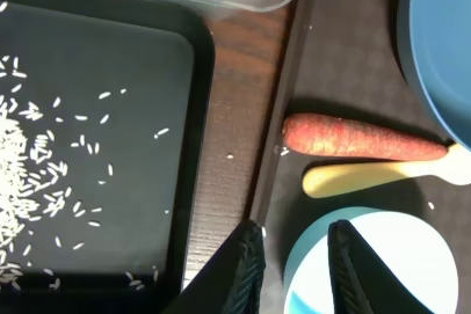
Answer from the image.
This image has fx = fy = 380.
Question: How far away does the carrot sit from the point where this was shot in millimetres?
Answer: about 240 mm

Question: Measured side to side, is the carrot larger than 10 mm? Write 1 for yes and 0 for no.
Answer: 1

